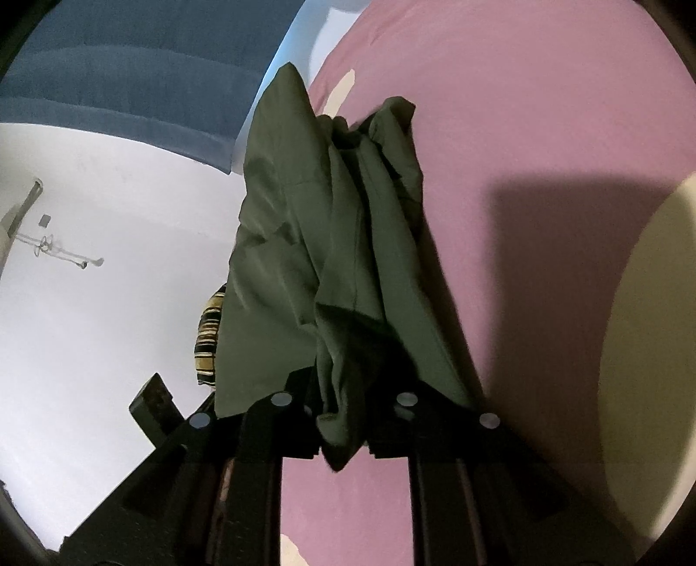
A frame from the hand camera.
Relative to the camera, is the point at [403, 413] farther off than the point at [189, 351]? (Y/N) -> N.
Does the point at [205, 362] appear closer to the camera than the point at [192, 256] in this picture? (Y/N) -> Y.
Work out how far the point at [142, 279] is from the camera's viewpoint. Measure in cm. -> ~109.6 cm.
